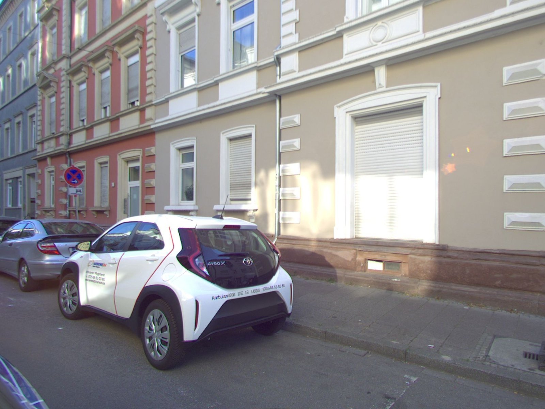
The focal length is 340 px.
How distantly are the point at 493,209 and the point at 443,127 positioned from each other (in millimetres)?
1485

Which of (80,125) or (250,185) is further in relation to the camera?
(80,125)

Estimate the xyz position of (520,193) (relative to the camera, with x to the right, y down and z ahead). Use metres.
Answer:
(3.66, -0.16, 4.94)

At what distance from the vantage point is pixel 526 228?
487cm

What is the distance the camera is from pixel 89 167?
49.0 ft

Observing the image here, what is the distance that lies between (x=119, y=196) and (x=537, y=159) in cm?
1280

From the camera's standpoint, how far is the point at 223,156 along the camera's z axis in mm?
9388

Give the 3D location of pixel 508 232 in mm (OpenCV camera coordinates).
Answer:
(3541, 412, 5041)

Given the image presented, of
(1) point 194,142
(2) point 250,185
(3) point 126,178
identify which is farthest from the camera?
(3) point 126,178

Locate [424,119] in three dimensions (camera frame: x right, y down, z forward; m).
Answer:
(2.74, -1.49, 6.05)

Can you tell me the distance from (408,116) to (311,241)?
3041 millimetres

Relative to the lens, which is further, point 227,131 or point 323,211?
point 227,131

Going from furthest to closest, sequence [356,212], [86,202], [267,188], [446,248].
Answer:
1. [86,202]
2. [267,188]
3. [356,212]
4. [446,248]

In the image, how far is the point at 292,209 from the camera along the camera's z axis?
25.1ft

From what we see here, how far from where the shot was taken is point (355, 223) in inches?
271

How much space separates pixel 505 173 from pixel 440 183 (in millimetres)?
907

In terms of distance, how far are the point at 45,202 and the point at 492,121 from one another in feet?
64.7

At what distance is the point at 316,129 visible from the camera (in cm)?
723

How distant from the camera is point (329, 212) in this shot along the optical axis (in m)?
7.01

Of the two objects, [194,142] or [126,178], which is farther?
[126,178]

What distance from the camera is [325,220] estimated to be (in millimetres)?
7059

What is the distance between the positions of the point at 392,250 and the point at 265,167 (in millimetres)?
3728

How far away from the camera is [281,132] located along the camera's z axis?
318 inches
